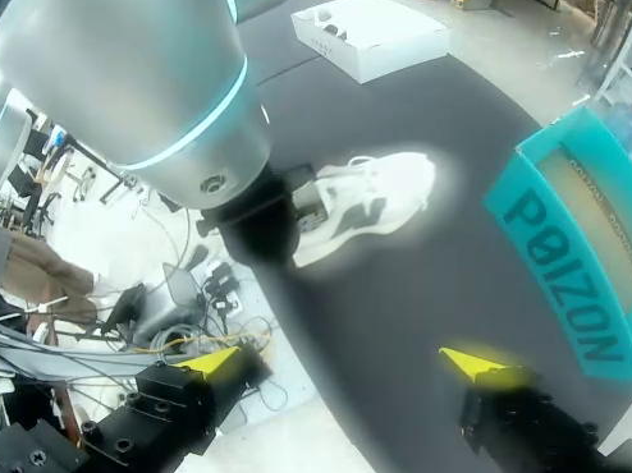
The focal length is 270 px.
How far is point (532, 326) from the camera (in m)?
0.360
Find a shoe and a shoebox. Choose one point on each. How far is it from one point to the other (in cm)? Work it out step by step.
Shoe: at (372, 194), depth ≈ 37.4 cm
Shoebox: at (370, 35), depth ≈ 51.7 cm
Offset in the image plane ≈ 47.6 cm
Depth offset = 51.7 - 37.4 = 14.3 cm
Straight-line distance = sqrt(offset in the image plane^2 + depth offset^2) = sqrt(47.6^2 + 14.3^2) = 49.7 cm
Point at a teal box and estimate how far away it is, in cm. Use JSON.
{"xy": [560, 239], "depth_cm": 28.2}
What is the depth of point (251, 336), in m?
1.065
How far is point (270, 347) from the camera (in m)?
1.054
